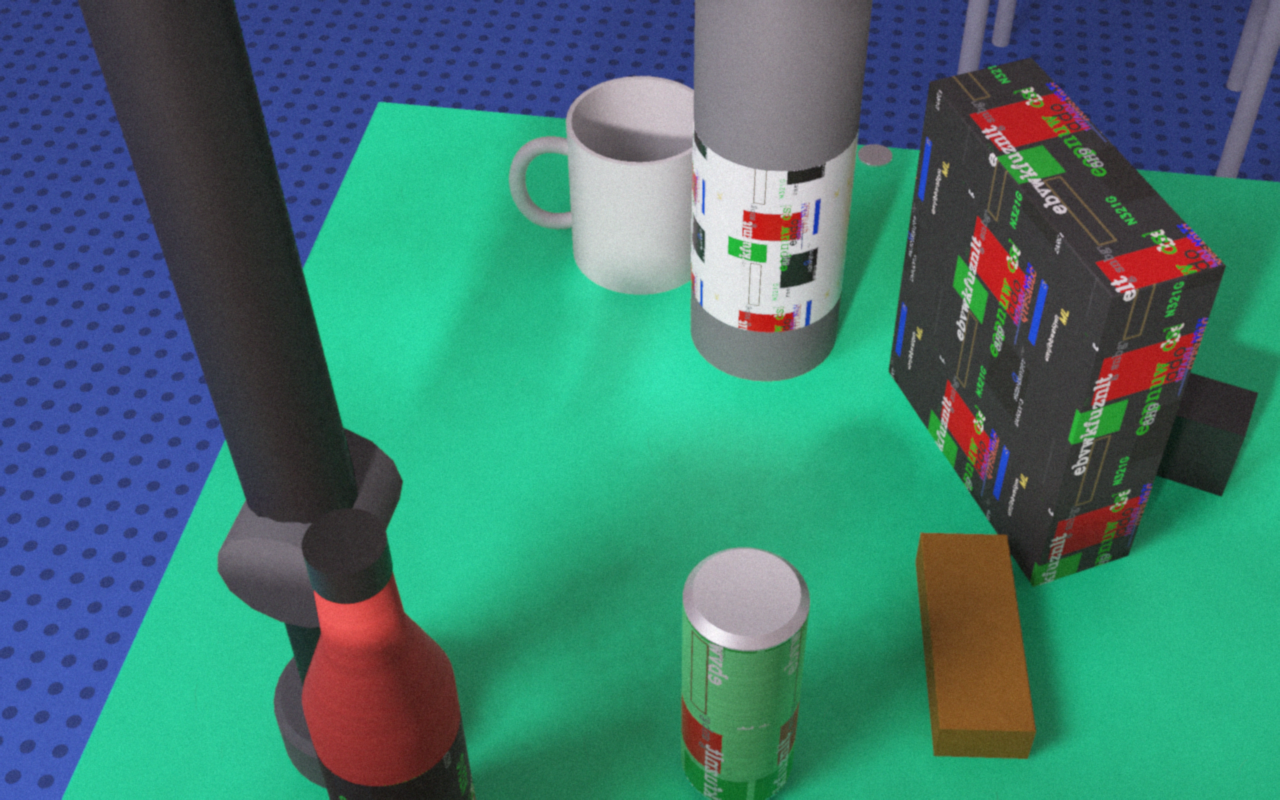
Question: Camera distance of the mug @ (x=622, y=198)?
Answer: 37.0 inches or so.

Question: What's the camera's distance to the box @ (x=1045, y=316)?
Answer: Close to 29.4 inches.

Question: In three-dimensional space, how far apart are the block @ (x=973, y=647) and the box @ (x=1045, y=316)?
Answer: Roughly 6.5 inches.

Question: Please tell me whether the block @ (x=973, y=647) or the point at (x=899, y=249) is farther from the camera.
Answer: The point at (x=899, y=249) is further away.

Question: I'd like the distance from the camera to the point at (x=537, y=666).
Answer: It's roughly 31.8 inches from the lens.

